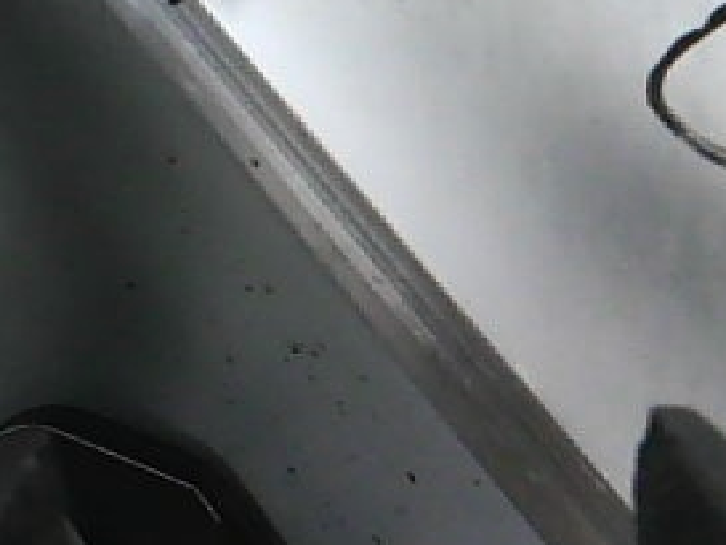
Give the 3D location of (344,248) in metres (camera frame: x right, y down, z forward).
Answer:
(-0.004, -0.005, 0.270)

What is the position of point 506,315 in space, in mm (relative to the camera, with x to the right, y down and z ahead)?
(28, 8, 252)

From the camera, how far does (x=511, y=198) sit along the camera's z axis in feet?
0.79

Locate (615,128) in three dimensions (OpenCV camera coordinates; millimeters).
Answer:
(43, -24, 221)

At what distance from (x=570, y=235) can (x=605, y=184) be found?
0.01 meters

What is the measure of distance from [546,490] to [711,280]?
0.06 meters

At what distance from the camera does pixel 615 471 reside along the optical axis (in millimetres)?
249

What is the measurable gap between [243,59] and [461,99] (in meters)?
0.06

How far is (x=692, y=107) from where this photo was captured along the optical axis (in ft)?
0.69

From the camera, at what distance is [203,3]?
0.908 feet

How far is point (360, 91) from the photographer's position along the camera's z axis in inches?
10.04

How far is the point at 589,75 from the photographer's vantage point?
8.68 inches

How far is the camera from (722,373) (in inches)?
8.92

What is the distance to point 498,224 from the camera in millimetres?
245

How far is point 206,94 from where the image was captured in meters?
0.28
